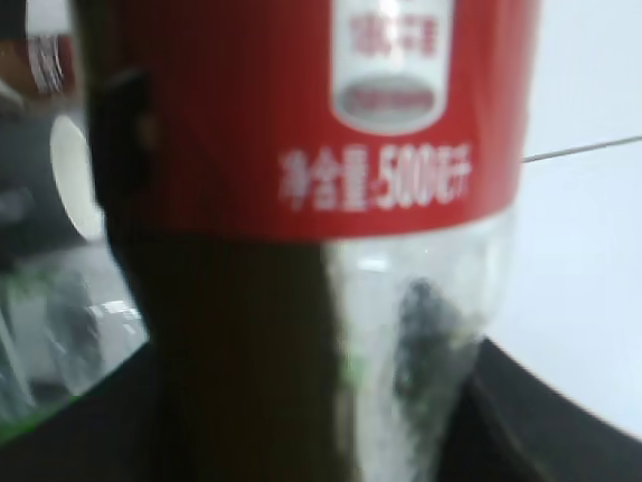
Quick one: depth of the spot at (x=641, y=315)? Approx. 66 cm
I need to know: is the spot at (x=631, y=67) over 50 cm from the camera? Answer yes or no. Yes
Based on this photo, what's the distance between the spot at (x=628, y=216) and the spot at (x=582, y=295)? Approx. 11 cm
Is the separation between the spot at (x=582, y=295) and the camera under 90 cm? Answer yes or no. Yes
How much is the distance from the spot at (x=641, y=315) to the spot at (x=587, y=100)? Approx. 26 cm
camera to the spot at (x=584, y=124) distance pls Approx. 63 cm
